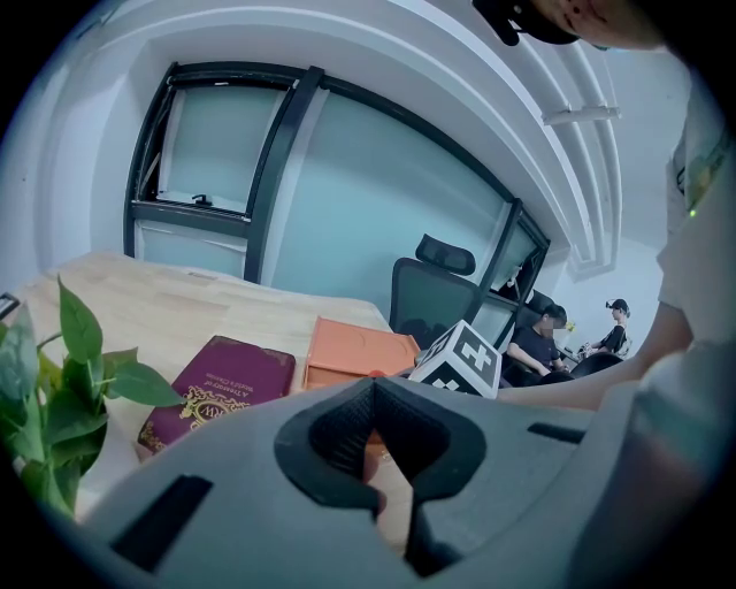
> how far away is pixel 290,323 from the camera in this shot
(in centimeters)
44.8 centimeters
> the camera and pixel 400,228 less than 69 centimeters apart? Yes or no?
no
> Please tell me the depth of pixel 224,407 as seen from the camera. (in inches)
6.2 inches
